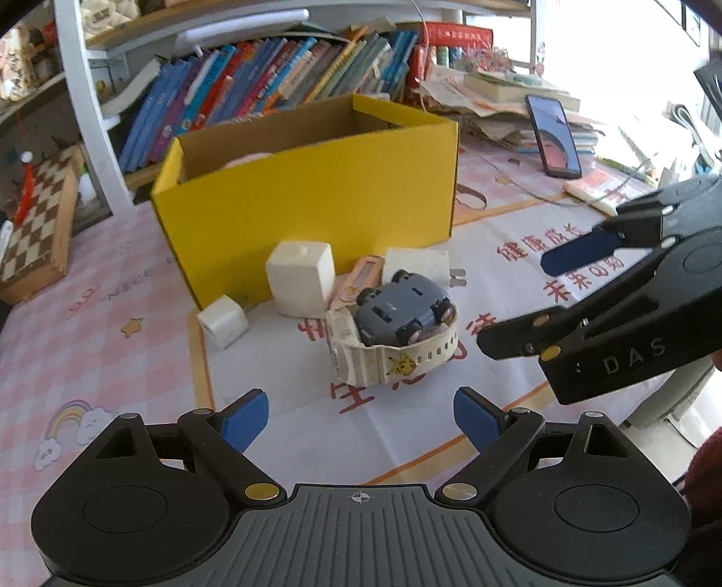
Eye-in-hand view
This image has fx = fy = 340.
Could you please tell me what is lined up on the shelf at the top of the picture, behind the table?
A row of books
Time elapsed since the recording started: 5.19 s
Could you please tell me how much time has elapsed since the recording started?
5.19 s
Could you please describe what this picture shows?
Black gripper jaws are near a table with a patterned cover, where a grey toy car sits in a small cream container in front of a yellow box, with white blocks nearby and books on a shelf behind.
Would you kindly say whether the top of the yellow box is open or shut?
Open
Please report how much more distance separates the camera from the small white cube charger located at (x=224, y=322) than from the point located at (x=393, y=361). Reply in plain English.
Just about 4.9 cm.
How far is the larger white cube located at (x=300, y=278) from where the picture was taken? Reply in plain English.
The larger white cube located at (x=300, y=278) sits about 22.5 cm away.
